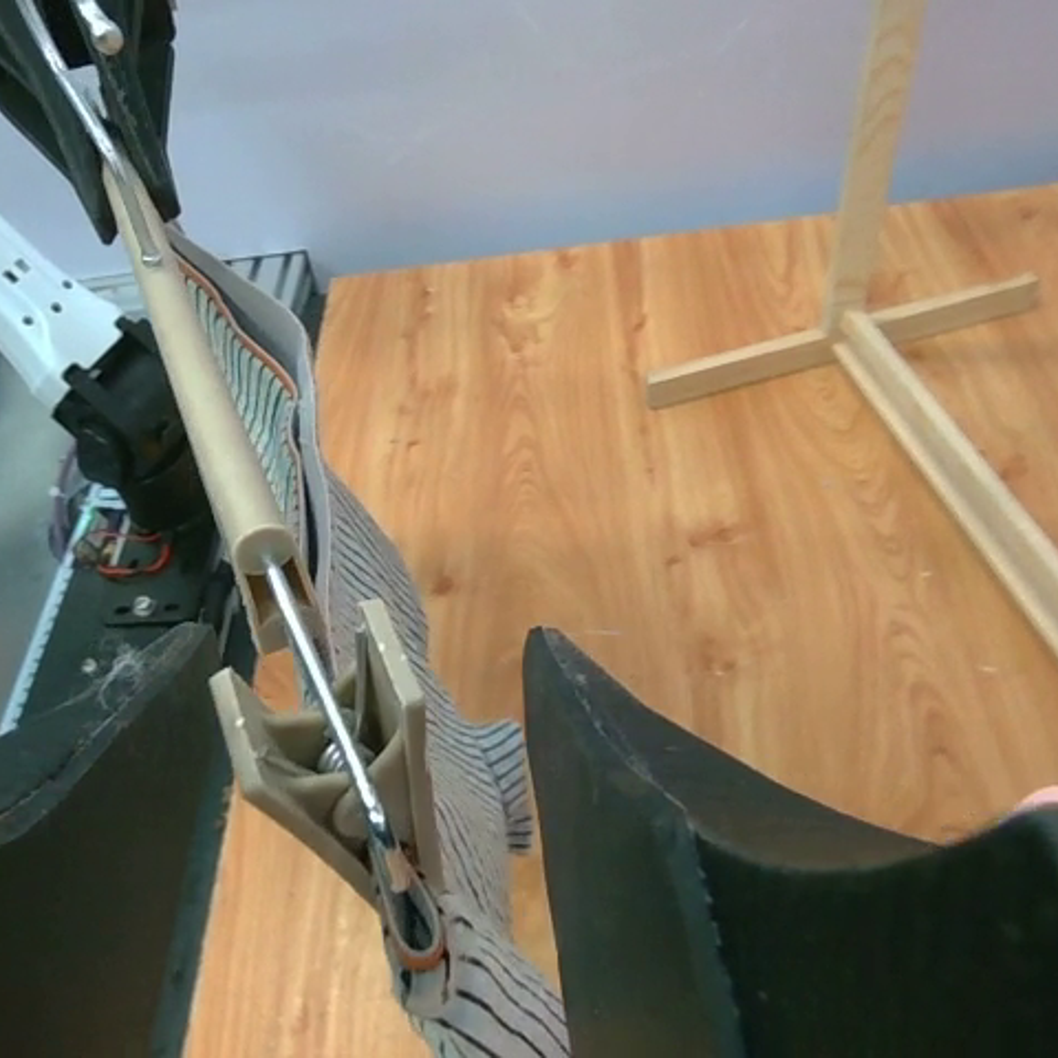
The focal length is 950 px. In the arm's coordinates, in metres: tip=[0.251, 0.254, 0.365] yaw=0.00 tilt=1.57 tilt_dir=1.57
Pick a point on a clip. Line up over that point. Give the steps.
Clip: at (329, 761)
Where the gripper would land: (370, 647)
Offset right in the image ≈ -0.004 m
Offset up in the image ≈ -0.022 m
Image right, in the arm's axes = (cos(yaw), sin(yaw)) = (cos(0.00), sin(0.00)) = (1.000, 0.000)
Image up, in the arm's axes = (-sin(yaw), cos(yaw)) = (0.000, 1.000)
Move = offset right · image right + offset up · image up = -0.004 · (1.000, 0.000) + (-0.022) · (0.000, 1.000) = (-0.004, -0.022) m
New position = tip + move = (0.251, 0.254) + (-0.004, -0.022) = (0.247, 0.232) m
Length of the move = √((-0.004)² + (-0.022)²) = 0.022 m
Lined up before the move (within 0.02 m)? 0.022 ≥ 0.02, so no
